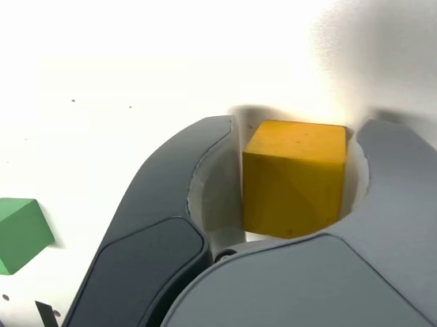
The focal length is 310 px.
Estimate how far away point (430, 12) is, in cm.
12.1
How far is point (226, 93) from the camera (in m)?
0.159
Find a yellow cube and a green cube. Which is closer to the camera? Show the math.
Yellow cube: at (293, 176), depth: about 12.3 cm
Green cube: at (15, 233), depth: about 22.1 cm
Compare the depths: 12.3 < 22.1
Closer: yellow cube
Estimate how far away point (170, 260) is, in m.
0.068
